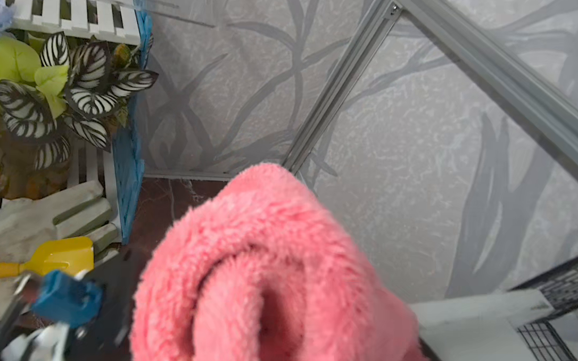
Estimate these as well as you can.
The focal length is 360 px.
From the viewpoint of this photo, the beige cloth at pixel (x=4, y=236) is 40 centimeters away.
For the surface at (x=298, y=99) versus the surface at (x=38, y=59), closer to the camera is the surface at (x=38, y=59).
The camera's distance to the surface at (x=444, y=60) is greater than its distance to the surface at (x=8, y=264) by 18 centimeters.
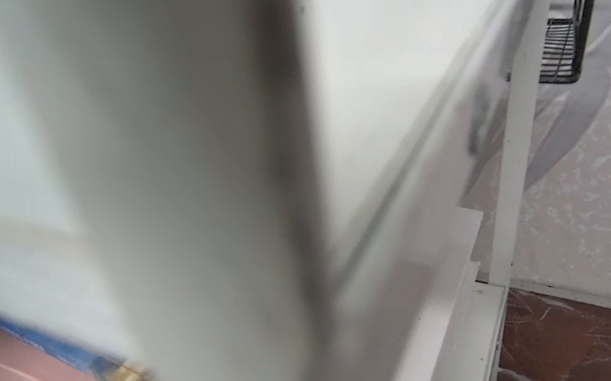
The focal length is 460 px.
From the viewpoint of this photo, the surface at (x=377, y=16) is 9 centimeters away.
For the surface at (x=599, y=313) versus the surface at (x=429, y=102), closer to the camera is the surface at (x=429, y=102).
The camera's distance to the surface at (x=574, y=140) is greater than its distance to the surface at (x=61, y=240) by 37 centimeters.
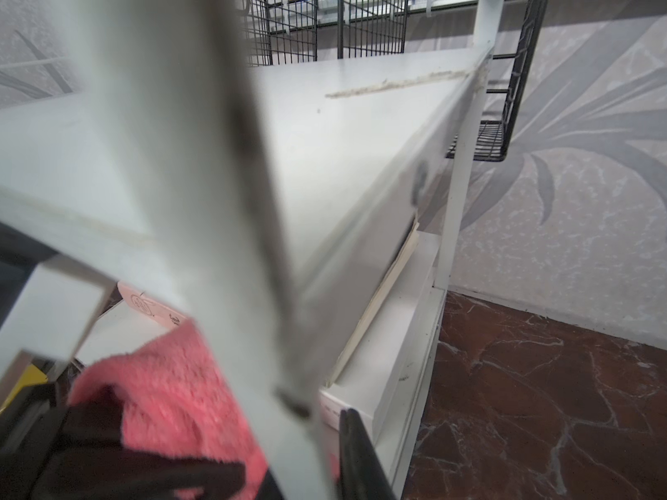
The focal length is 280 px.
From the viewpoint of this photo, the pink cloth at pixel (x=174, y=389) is 13 centimeters away.
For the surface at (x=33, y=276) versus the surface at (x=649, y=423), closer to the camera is the surface at (x=33, y=276).
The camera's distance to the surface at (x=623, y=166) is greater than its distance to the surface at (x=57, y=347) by 26 centimeters.
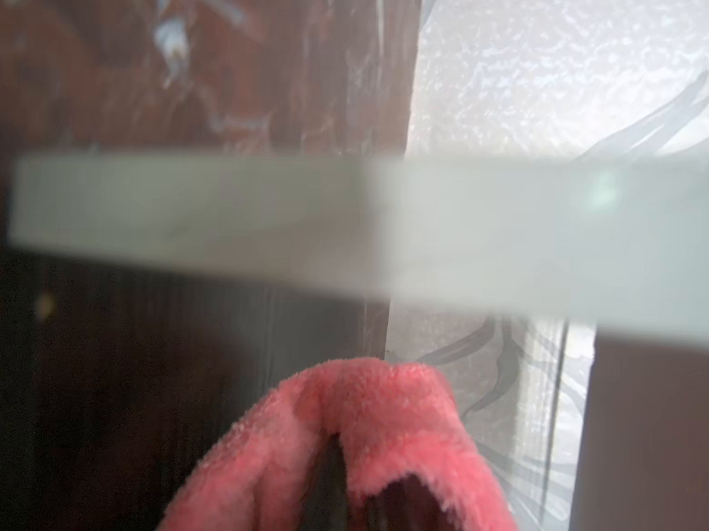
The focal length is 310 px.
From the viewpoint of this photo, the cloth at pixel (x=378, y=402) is 9 centimeters away.
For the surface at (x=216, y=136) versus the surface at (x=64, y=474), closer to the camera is the surface at (x=64, y=474).
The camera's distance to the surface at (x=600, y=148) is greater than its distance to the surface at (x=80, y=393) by 33 centimeters.
